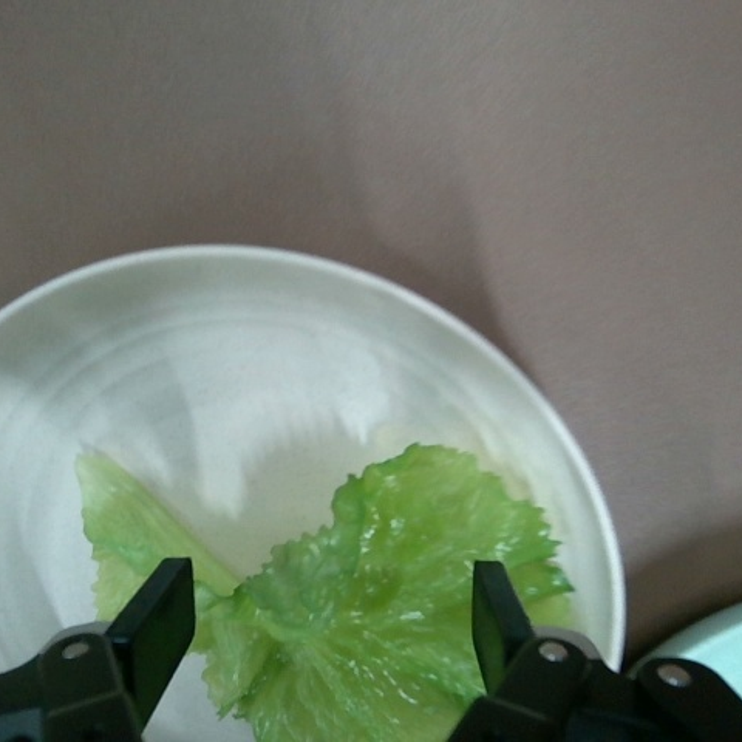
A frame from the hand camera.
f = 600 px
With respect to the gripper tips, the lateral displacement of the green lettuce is 2mm right.
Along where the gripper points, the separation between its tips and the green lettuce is 19mm.
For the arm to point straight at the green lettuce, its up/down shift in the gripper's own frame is 21mm down.
